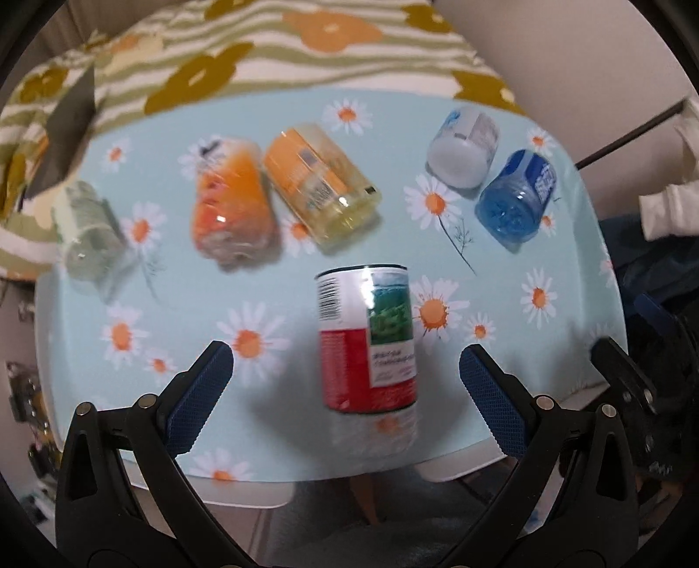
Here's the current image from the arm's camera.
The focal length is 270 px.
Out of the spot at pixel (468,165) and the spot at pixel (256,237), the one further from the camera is the spot at pixel (468,165).
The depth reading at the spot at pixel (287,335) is 20.1 centimeters.
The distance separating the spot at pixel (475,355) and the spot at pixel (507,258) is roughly 18.9 centimeters.
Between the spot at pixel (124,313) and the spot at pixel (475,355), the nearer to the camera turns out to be the spot at pixel (475,355).
